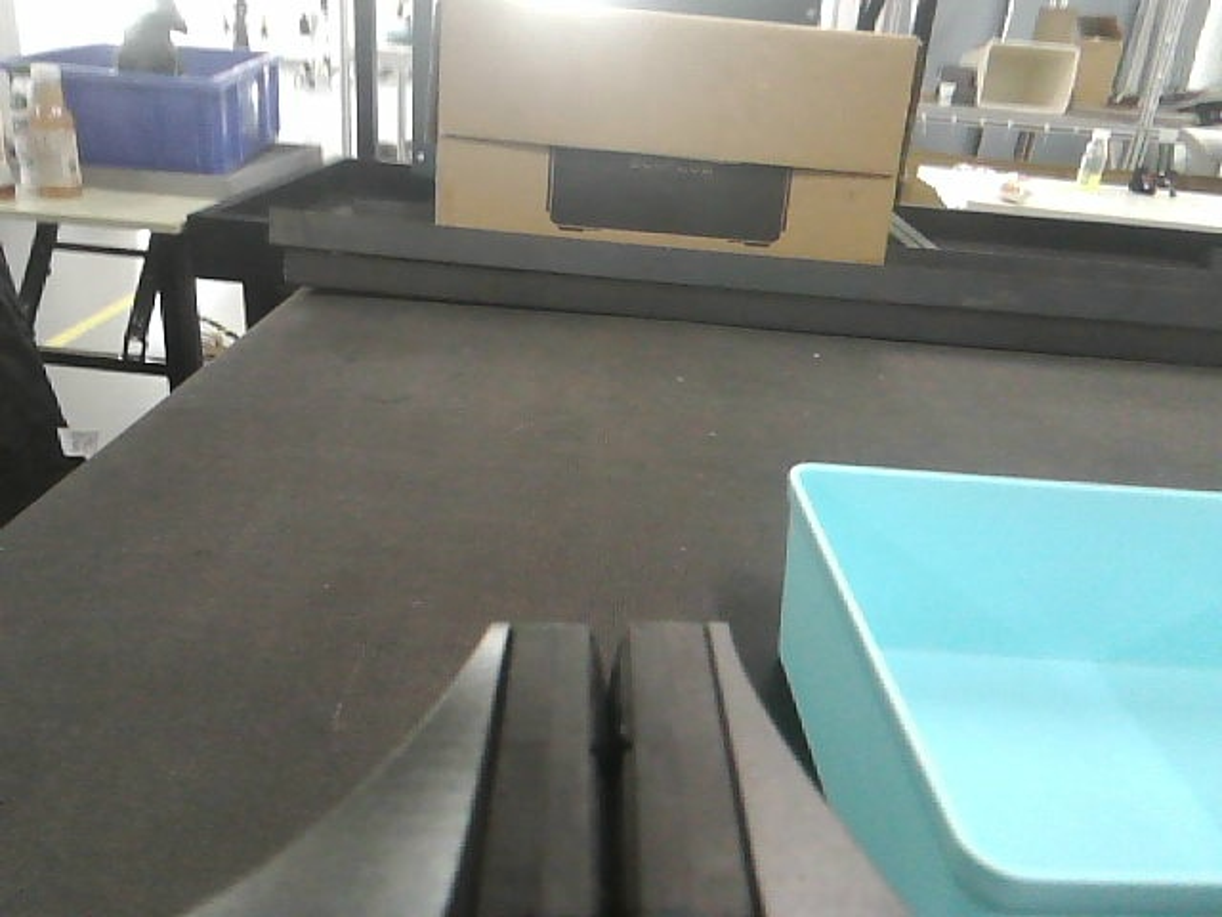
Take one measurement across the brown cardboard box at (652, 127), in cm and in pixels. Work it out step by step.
Real size: about 46.1 cm
Edges: (437, 107), (899, 151)
Size in pixels = sqrt((899 - 437)^2 + (151 - 107)^2) = 464 px
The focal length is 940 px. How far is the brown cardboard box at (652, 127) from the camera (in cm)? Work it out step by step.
Distance = focal length * real size / size in pixels = 940 * 46.1 / 464 = 93.4 cm
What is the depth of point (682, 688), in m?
0.097
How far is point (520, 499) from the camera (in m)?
0.619
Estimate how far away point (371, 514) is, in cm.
58.6
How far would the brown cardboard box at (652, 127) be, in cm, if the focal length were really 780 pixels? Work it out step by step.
Distance = focal length * real size / size in pixels = 780 * 46.1 / 464 = 77.5 cm
